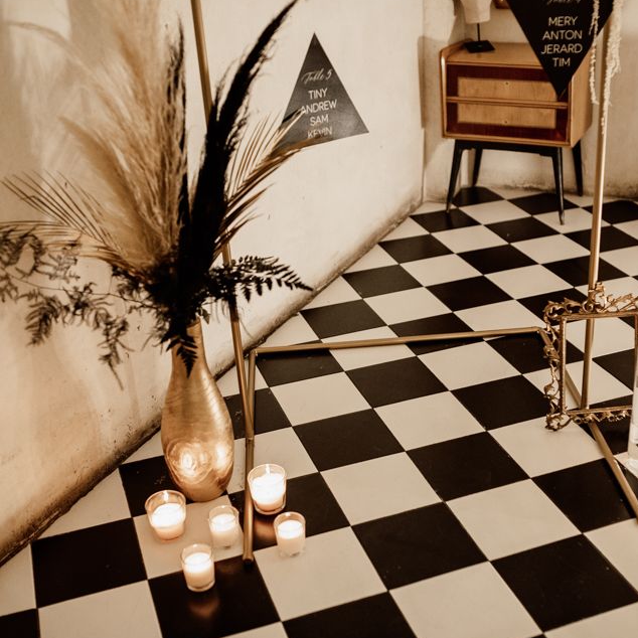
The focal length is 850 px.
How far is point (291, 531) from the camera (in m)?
2.195
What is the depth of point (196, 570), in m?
2.098
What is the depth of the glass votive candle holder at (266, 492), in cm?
235.2
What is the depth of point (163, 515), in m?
2.279
